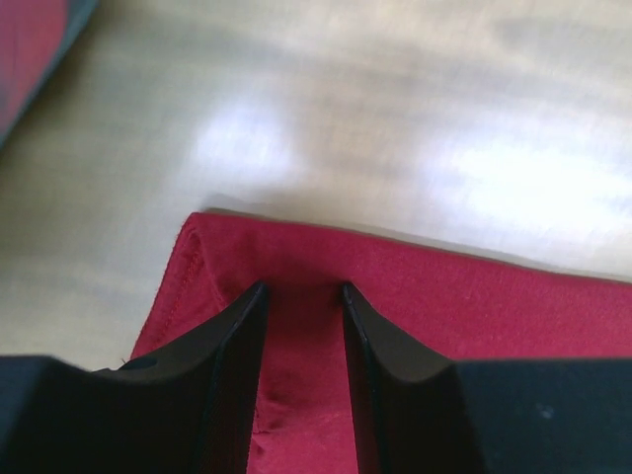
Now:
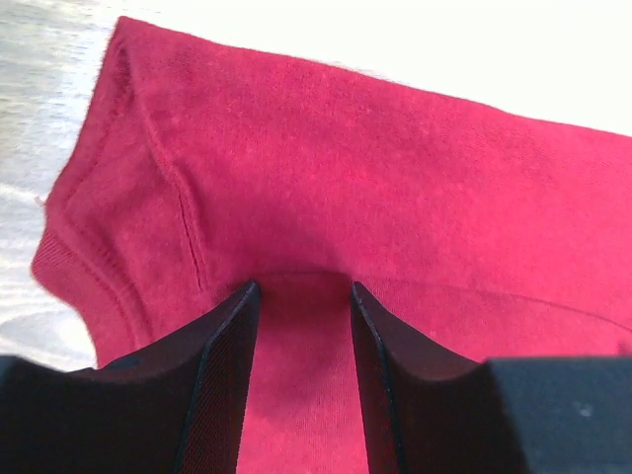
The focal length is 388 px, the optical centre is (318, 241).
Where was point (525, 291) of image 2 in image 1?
hidden
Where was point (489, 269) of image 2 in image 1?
hidden
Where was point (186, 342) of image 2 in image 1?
on the gripper
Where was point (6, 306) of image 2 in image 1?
hidden
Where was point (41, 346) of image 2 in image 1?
hidden
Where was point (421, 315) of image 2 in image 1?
hidden
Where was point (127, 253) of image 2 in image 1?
hidden
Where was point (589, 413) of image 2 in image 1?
on the gripper
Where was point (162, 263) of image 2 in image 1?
hidden
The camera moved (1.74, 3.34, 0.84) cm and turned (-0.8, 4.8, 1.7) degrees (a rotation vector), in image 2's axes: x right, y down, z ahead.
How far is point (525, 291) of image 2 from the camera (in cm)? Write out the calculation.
Same point in image 1: hidden, so can't triangulate
Depth by eye ≈ 15.8 cm
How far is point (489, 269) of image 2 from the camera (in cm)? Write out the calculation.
Same point in image 1: hidden, so can't triangulate
Depth by eye ≈ 15.4 cm
